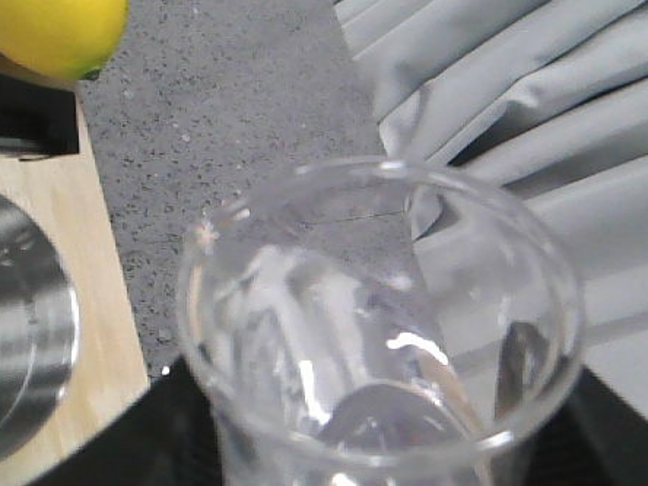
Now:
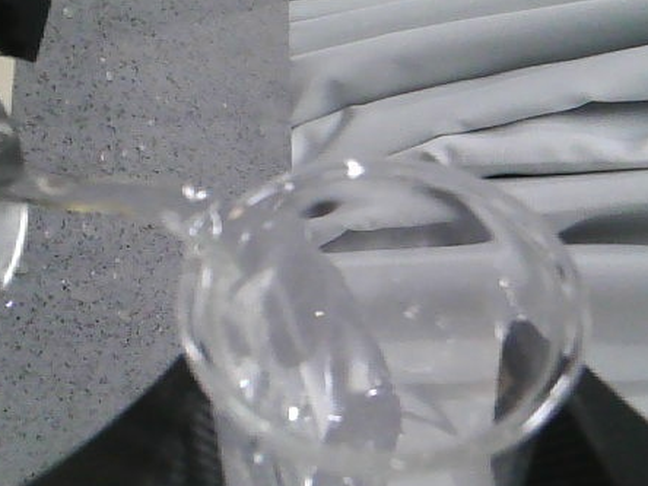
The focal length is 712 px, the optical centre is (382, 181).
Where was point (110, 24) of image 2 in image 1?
[171, 90]
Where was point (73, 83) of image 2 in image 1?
[156, 156]
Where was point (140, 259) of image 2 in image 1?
hidden
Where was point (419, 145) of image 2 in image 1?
[501, 96]
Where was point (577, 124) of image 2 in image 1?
out of view
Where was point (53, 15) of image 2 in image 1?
[114, 102]
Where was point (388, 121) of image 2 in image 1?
[465, 84]
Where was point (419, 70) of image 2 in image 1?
[477, 23]
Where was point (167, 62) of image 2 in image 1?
[235, 105]
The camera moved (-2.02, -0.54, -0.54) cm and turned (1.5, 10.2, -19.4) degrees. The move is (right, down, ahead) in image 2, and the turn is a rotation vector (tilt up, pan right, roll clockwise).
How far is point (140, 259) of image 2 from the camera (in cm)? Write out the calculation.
Same point in image 1: hidden, so can't triangulate
Estimated depth ≈ 41.1 cm
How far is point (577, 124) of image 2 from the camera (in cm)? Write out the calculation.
Same point in image 1: out of view, so can't triangulate
Estimated depth ≈ 54.3 cm
